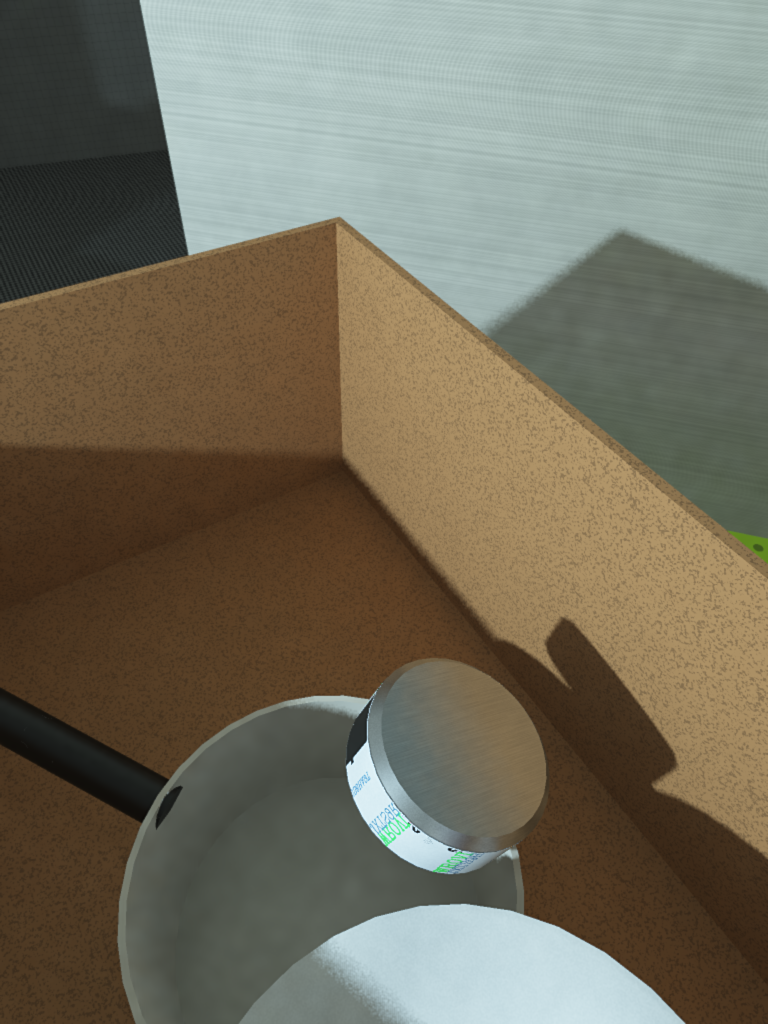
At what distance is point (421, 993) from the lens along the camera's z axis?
10.27 inches

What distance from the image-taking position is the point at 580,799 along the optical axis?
1.384 feet

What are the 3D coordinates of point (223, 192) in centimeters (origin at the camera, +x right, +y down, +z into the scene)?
(-18.5, -36.9, 81.9)

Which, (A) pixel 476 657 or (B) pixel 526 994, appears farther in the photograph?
(A) pixel 476 657

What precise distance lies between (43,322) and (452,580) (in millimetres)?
300

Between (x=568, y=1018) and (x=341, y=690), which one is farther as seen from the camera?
(x=341, y=690)

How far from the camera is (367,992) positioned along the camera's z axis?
262 mm

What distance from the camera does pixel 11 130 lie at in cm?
314.8

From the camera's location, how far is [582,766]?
43.5cm

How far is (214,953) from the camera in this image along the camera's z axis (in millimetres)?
361

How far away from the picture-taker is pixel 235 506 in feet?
1.842

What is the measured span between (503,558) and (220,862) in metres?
0.233

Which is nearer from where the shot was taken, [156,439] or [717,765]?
[717,765]

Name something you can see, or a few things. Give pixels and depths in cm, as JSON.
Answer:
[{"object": "can", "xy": [446, 766], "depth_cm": 28.7}]

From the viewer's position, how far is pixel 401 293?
409 millimetres

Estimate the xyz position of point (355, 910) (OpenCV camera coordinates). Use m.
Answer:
(-0.015, 0.211, 0.376)

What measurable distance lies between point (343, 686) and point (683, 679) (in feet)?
0.725

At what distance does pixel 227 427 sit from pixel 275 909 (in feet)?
0.998
